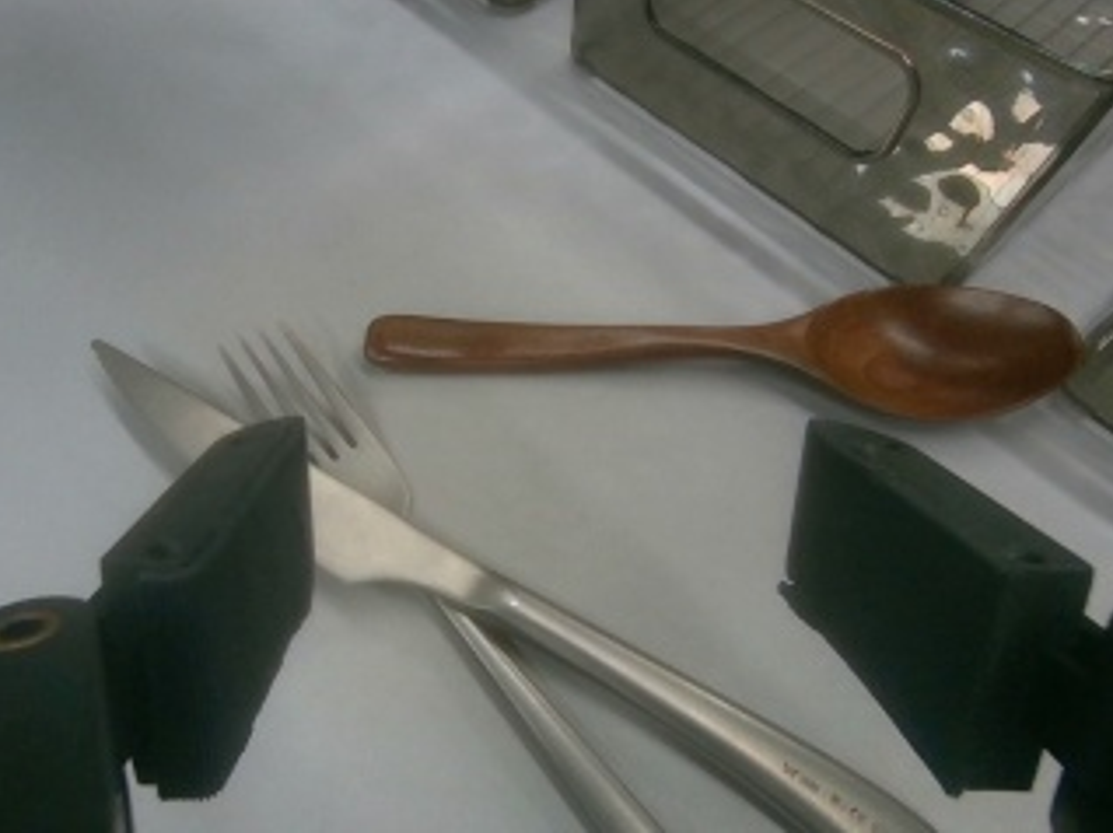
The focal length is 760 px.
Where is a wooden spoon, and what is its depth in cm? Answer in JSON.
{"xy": [939, 351], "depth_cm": 19.1}
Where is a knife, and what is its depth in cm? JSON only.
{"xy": [372, 547], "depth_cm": 17.9}
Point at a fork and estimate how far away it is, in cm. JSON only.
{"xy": [344, 449], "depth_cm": 20.2}
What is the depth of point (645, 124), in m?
0.25
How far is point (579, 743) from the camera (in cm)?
16.4
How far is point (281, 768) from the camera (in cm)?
16.7
